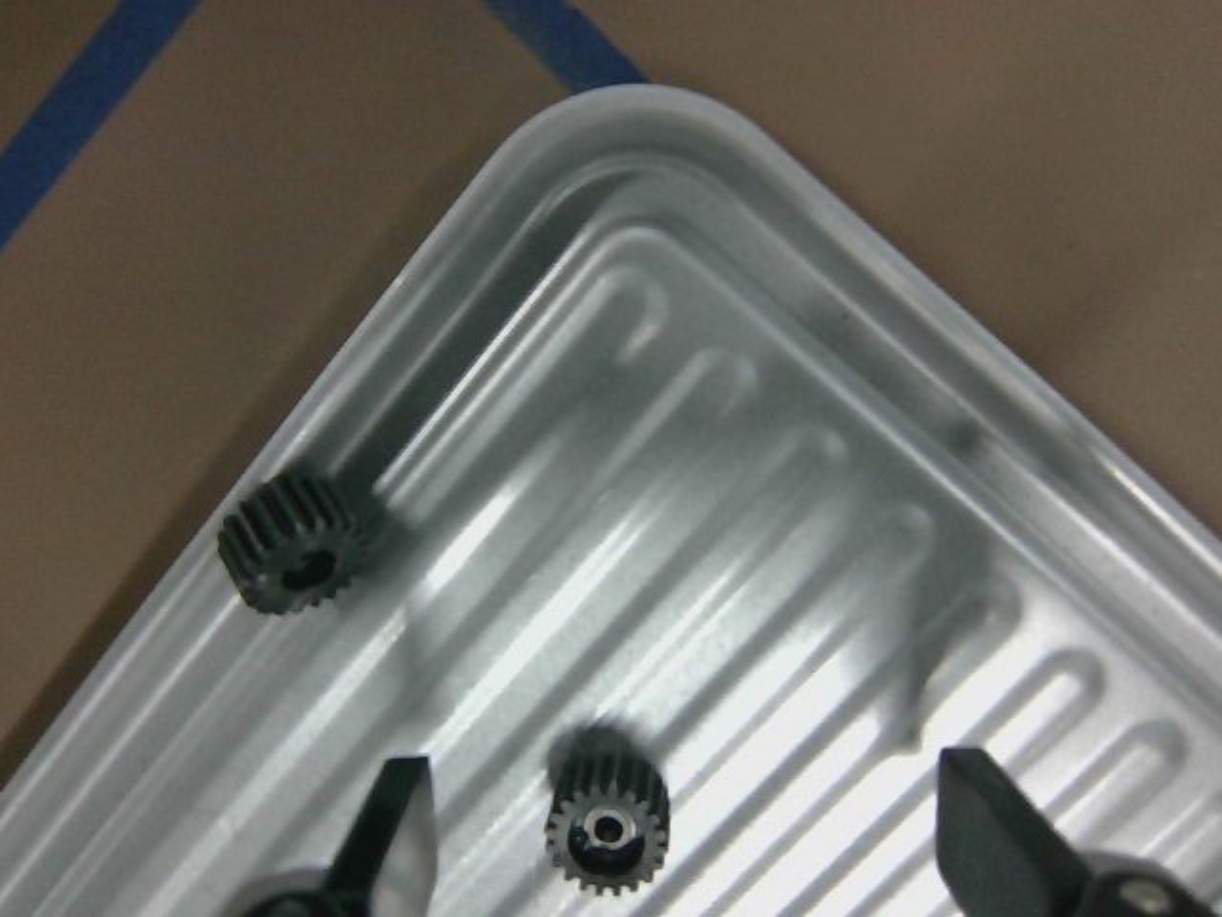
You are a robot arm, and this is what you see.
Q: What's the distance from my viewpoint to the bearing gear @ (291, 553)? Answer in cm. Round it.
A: 14
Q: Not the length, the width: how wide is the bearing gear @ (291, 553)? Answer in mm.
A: 20
